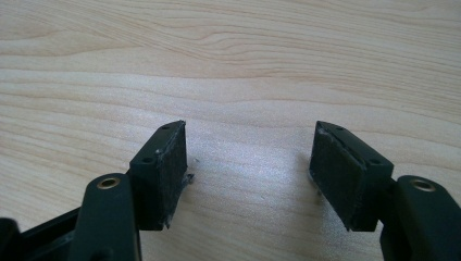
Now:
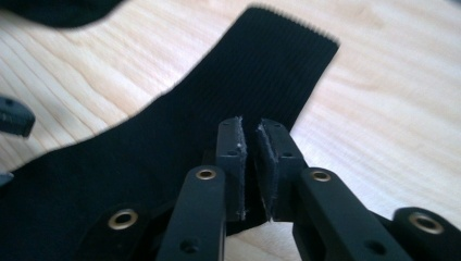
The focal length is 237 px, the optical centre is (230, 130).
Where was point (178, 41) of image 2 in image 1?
out of view
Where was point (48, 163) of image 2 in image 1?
out of view
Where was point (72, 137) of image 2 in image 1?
out of view
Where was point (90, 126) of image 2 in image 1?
out of view
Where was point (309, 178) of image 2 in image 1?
on the gripper
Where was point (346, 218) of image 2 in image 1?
on the gripper
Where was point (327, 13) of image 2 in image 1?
out of view
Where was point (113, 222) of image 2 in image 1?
on the gripper
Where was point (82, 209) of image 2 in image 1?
out of view
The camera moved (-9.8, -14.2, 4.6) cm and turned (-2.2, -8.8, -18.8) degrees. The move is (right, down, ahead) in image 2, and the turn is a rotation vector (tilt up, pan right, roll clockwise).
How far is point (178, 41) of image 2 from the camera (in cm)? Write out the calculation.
In image 1: out of view, so can't triangulate
Depth ≈ 17.0 cm
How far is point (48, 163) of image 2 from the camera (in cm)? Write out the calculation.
In image 1: out of view, so can't triangulate
Depth ≈ 12.5 cm
